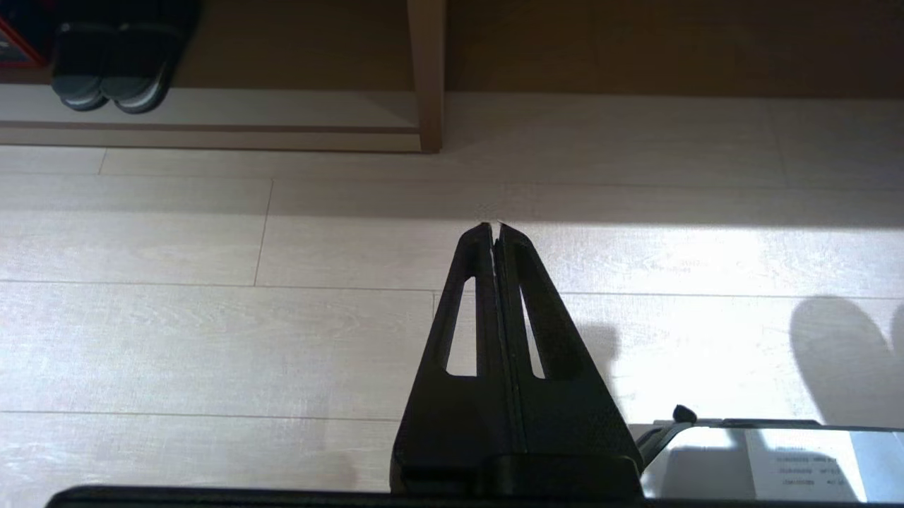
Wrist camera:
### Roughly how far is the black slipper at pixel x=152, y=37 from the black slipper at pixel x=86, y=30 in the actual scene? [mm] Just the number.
108

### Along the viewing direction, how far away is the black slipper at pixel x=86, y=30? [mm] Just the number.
756

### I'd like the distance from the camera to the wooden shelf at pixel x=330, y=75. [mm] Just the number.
779

